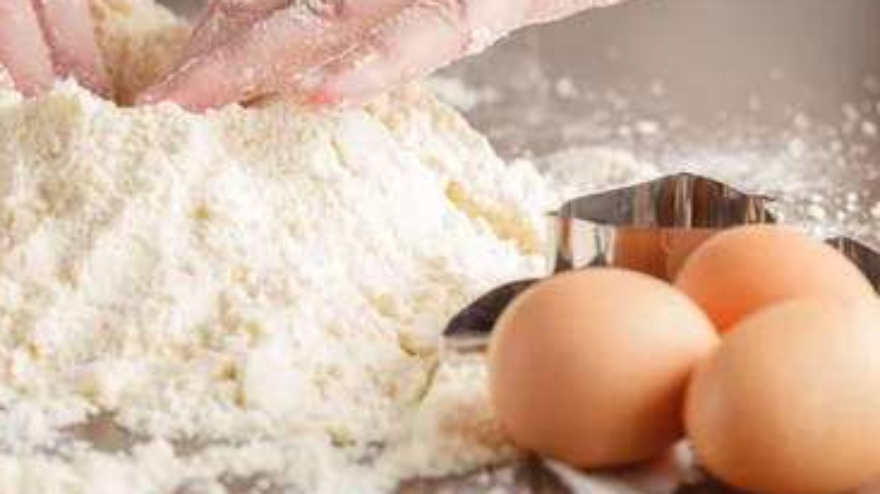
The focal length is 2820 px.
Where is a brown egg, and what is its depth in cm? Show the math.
Pixel: (595, 365)
Edges: (495, 404), (708, 322)
Size in the image = √((708 − 495)² + (404 − 322)²) = 228 px
Actual size ≈ 5.2 cm
Depth = focal length × actual size / size in the image = 2820 × 5.2 / 228 = 64.3 cm
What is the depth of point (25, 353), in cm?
70.2
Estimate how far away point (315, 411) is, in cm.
67.8
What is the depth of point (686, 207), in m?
0.735
